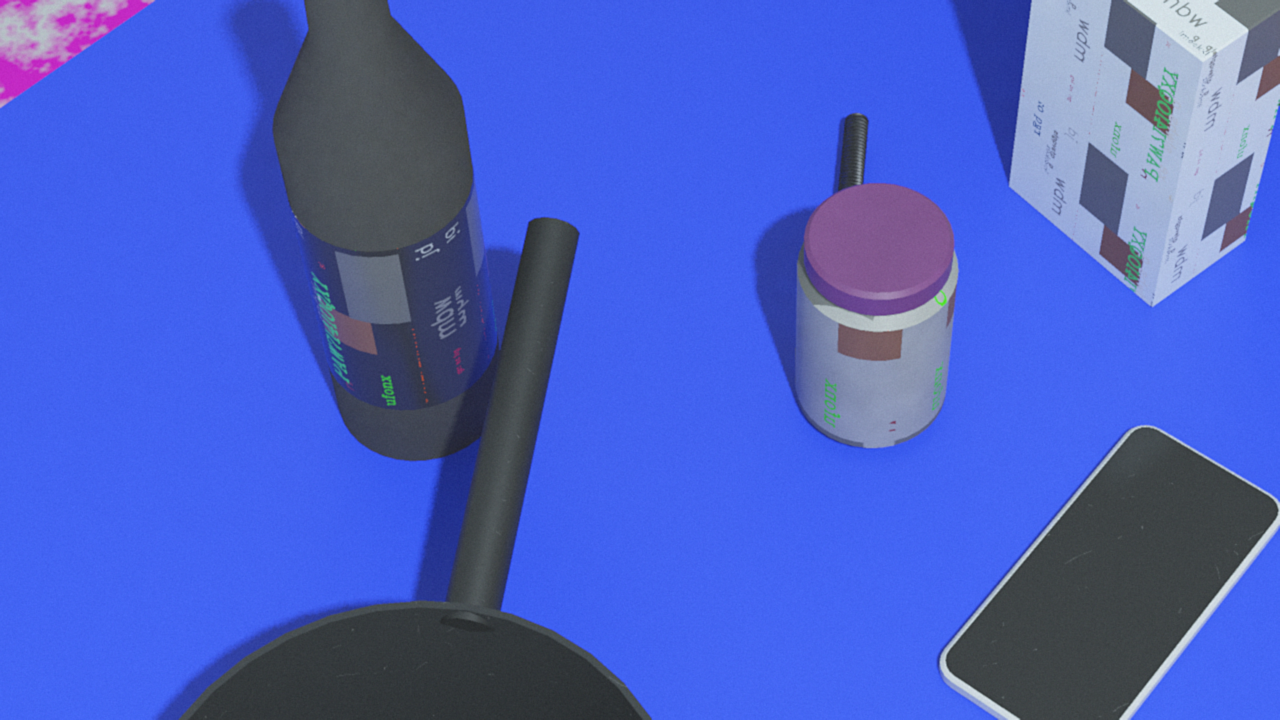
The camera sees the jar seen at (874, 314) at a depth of 101.9 centimeters.
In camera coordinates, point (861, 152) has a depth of 118.1 centimeters.
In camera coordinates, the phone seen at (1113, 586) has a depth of 104.5 centimeters.
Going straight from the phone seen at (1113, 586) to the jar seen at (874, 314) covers 15.6 centimeters.
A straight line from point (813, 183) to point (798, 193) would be 1.0 centimeters long.
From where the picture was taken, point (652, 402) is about 112.0 centimeters away.
